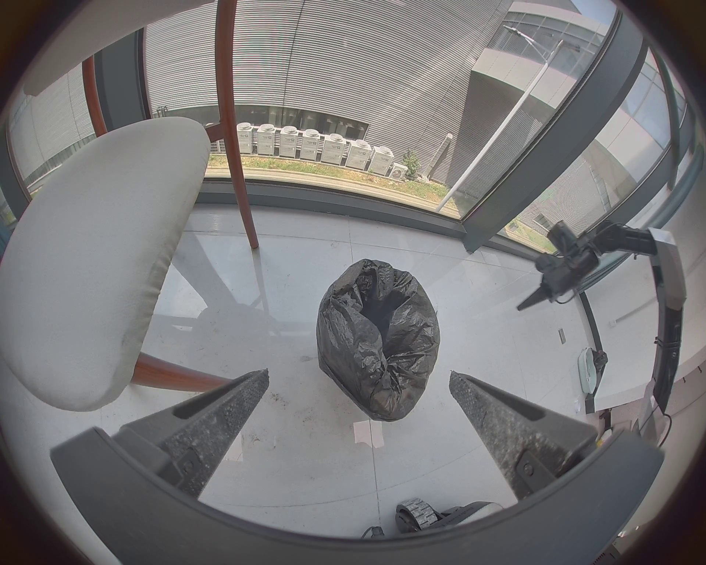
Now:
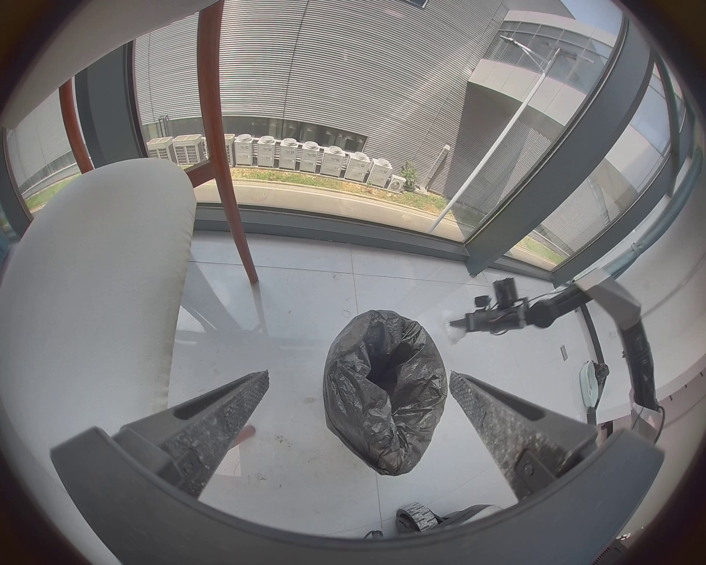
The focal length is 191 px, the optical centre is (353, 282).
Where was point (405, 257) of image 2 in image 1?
[402, 231]
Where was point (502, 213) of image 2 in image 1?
[497, 191]
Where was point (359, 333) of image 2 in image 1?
[351, 276]
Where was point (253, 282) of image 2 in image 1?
[254, 248]
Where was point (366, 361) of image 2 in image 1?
[358, 301]
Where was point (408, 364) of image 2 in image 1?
[400, 310]
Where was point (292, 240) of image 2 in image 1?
[292, 211]
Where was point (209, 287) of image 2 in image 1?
[212, 253]
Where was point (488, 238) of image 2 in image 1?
[483, 215]
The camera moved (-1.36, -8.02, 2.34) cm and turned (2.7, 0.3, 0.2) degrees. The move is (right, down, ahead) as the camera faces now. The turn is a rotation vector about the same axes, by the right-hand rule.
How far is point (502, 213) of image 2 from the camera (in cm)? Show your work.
In image 1: (497, 191)
Lens distortion: too large to triangulate
Estimated depth ≈ 69.9 cm
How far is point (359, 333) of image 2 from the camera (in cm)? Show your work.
In image 1: (351, 276)
Lens distortion: small
With the camera's turn undone = (351, 276) rotated by (-2.7, -0.3, -0.2) degrees = (350, 285)
Shift in y = 285 − 333 = -48 px
Pixels from centre = 285 − 282 = 3 px
Depth = (focal length × move down − pixels from centre × move ahead) ÷ shift = (191 × (-8.02) − 3 × 2.34) ÷ (-48) = (-1531.82 − 7.02) ÷ (-48) = -1538.84 ÷ (-48) = 32.1 cm
